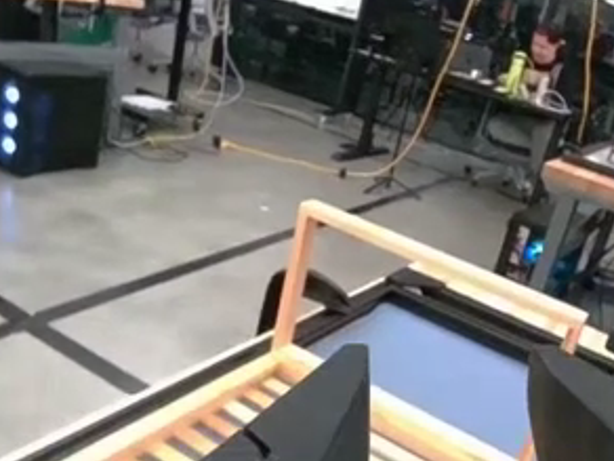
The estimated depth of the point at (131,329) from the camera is 2.18 m.
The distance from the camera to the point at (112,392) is 1.88 m.
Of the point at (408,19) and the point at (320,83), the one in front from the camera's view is the point at (408,19).
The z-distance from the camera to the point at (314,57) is 4.83 m.
